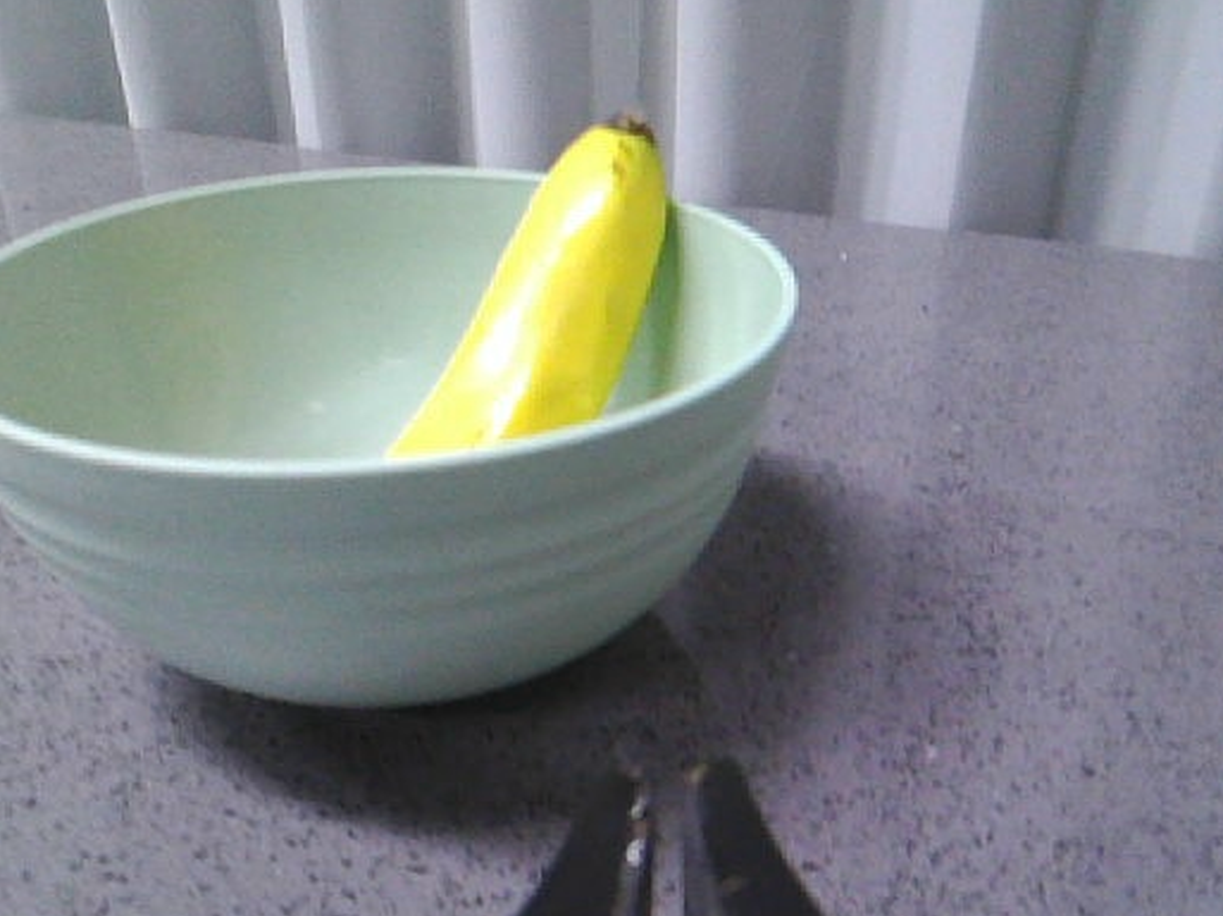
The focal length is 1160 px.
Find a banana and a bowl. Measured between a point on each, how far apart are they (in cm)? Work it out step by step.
Banana: pixel (551, 292), depth ≈ 30.9 cm
Bowl: pixel (361, 554), depth ≈ 20.7 cm
Gap in the image plane ≈ 7.2 cm
Depth gap = 30.9 - 20.7 = 10.2 cm
Straight-line distance = √(gap in the image plane² + depth gap²) = √(7.2² + 10.2²) = 12.5 cm
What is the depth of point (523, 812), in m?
0.257
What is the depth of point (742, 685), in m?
0.296
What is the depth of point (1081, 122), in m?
0.626
